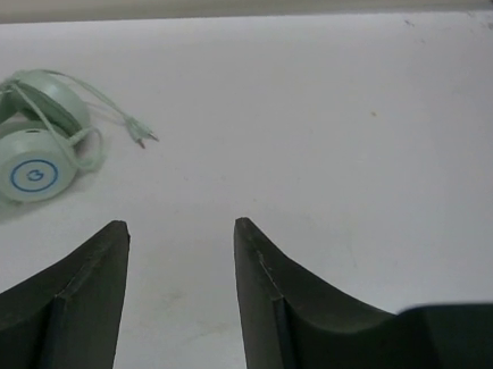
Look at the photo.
How far does the headphones sit to either side of the jaws? Report lengths in centimeters. -> 18.5 to the left
Along the tool's pointing axis, how far past the tip is the headphones? Report lengths in centimeters. Just the number. -> 24.2
